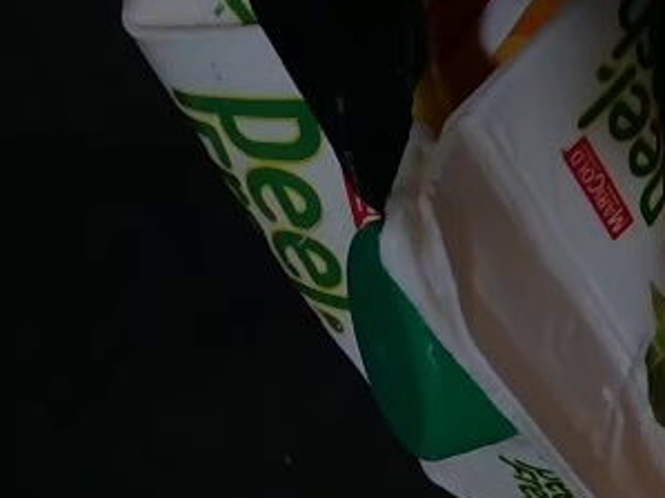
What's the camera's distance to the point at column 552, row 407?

The point at column 552, row 407 sits about 86 mm away.

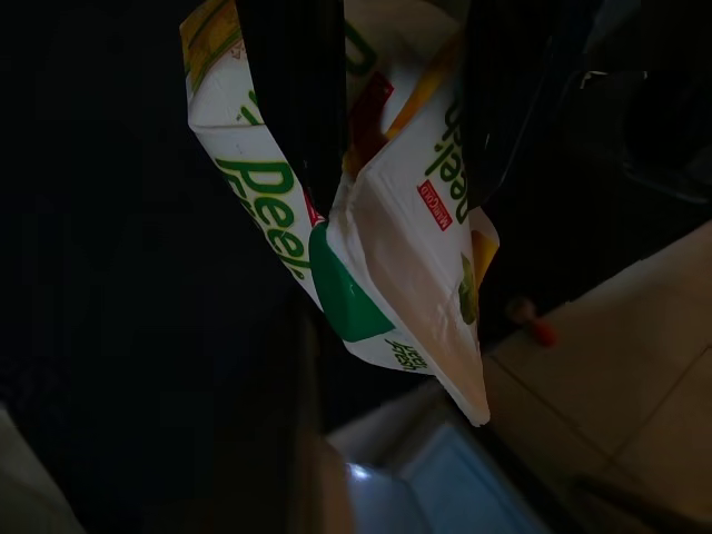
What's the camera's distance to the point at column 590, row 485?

The point at column 590, row 485 sits about 761 mm away.

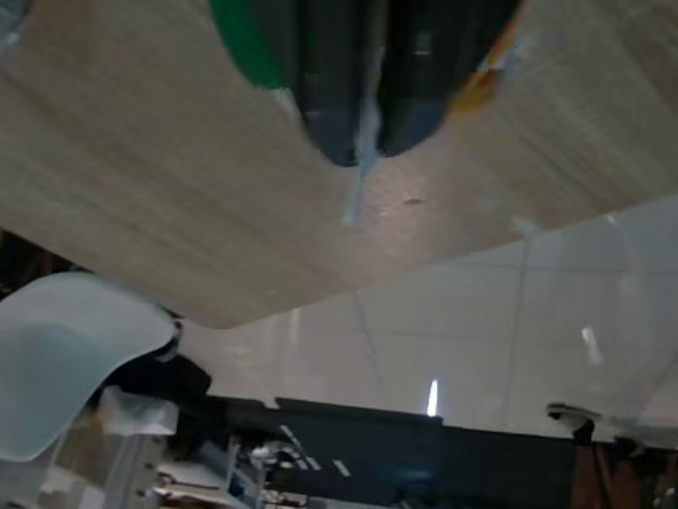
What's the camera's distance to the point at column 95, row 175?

The point at column 95, row 175 sits about 572 mm away.

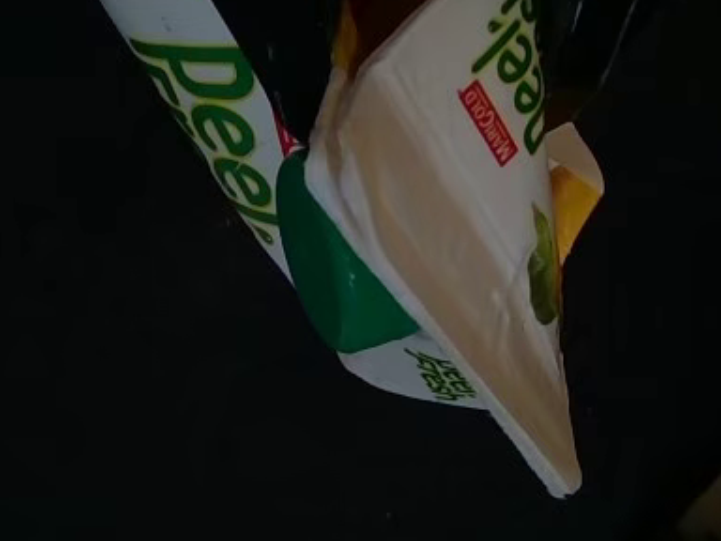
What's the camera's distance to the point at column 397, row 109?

The point at column 397, row 109 sits about 76 mm away.

